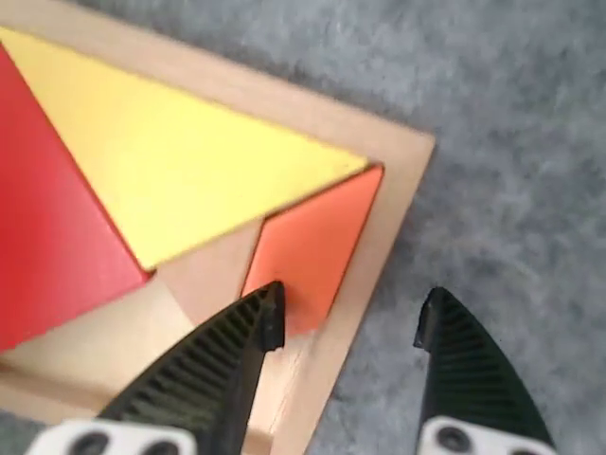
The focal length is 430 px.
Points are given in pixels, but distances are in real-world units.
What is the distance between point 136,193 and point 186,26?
4.9 cm

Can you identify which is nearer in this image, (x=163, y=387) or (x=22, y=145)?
(x=163, y=387)

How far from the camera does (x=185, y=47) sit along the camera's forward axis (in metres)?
0.115

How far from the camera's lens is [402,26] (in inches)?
4.48

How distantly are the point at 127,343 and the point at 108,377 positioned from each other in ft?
0.053

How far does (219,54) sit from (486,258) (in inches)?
3.83

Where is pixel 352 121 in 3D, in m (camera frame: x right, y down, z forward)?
(0.015, -0.027, 0.117)

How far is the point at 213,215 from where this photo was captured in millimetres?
128

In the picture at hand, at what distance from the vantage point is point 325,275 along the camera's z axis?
0.130 meters

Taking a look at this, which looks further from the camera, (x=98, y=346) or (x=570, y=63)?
(x=98, y=346)

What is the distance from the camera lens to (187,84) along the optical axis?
0.385ft

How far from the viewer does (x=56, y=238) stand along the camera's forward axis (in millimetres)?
133

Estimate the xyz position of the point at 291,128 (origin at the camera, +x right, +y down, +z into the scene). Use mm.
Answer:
(-2, -26, 118)

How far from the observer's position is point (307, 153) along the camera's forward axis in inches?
4.72

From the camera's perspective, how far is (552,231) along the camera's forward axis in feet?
0.413

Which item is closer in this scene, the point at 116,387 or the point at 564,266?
the point at 564,266

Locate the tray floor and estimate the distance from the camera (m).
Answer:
(114,340), 0.147 m

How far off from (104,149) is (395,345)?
0.351 ft
